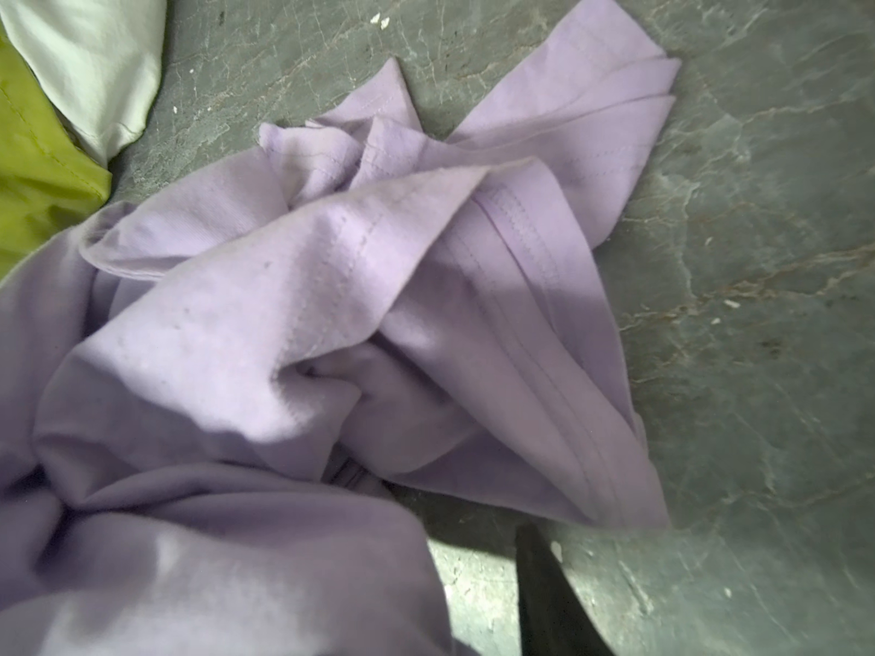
| the cloth at <89, 46> left/right of gripper | Left. |
| forward gap from the fingertips along the gripper's pointing direction to the cloth at <89, 46> | 214 millimeters. |
| Fingers up or down in cam image for the cloth at <89, 46> | Up. |
